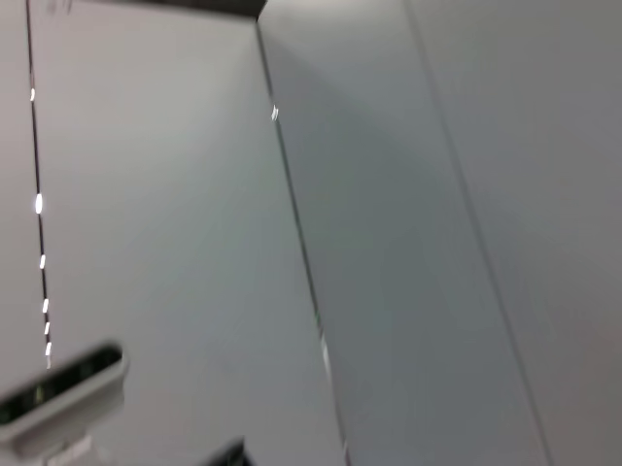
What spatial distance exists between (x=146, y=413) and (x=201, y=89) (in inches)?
21.98

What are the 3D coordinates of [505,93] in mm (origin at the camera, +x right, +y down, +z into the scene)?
(191, -143, 601)

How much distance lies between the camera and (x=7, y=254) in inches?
32.58

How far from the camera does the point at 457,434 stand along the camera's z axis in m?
0.701

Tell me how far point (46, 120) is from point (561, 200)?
75.5cm

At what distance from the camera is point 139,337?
0.861 meters

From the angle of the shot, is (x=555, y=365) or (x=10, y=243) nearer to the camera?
(x=555, y=365)

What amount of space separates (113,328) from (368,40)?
545 mm

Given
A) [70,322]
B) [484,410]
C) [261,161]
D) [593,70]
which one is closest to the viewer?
[593,70]

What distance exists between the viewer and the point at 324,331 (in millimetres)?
972

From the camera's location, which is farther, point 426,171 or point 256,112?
point 256,112

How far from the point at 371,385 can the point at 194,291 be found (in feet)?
1.005

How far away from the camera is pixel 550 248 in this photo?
0.561 meters

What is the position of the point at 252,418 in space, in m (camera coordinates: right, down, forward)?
(-0.098, 0.277, 0.887)

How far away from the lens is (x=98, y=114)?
3.136 ft

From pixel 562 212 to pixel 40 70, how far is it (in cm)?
80.9

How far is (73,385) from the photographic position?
0.337 metres

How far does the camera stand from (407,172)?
756 mm

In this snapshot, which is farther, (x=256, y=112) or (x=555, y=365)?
(x=256, y=112)

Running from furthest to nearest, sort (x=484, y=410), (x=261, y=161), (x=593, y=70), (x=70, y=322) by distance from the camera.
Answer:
(x=261, y=161), (x=70, y=322), (x=484, y=410), (x=593, y=70)

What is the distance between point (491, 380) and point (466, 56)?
0.354 m

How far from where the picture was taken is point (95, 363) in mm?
345

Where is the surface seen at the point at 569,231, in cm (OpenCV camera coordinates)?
(22.9, -0.3, 54.2)
